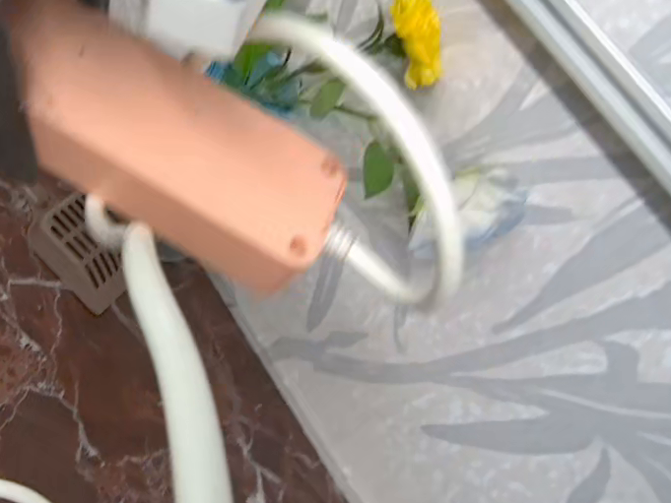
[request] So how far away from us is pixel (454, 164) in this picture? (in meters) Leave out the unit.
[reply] 0.584
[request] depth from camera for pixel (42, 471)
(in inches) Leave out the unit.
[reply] 17.9
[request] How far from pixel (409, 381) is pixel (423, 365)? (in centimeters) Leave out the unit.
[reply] 2.1
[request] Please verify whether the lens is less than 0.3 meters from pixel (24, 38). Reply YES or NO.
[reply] YES
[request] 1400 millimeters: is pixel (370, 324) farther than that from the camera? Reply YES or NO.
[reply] NO
